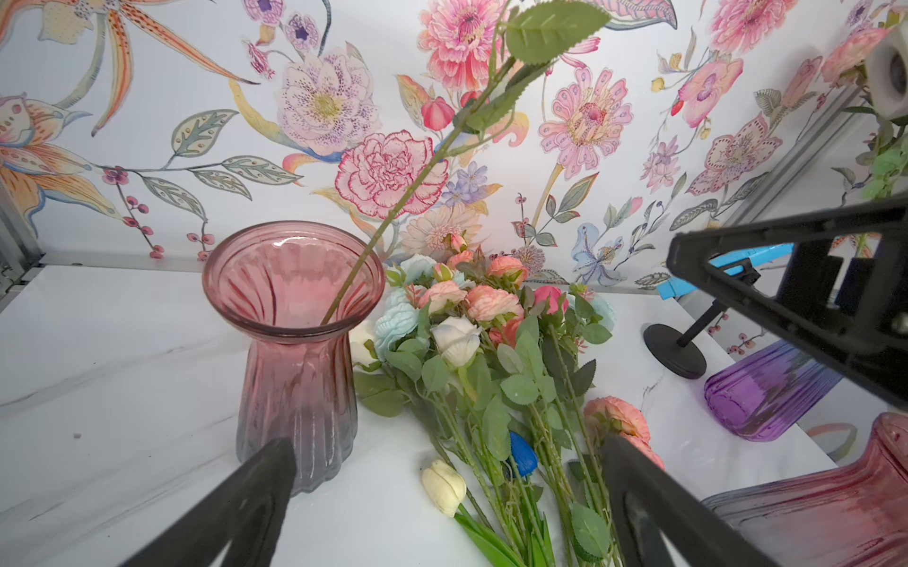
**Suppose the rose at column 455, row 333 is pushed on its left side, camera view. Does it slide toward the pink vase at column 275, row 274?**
no

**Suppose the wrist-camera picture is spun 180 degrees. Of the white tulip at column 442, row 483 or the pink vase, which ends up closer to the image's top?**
the white tulip

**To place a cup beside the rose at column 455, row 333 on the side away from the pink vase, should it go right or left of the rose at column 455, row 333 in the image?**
right

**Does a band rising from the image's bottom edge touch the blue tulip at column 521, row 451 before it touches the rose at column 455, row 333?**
yes

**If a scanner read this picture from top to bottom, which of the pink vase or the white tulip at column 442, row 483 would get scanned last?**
the white tulip

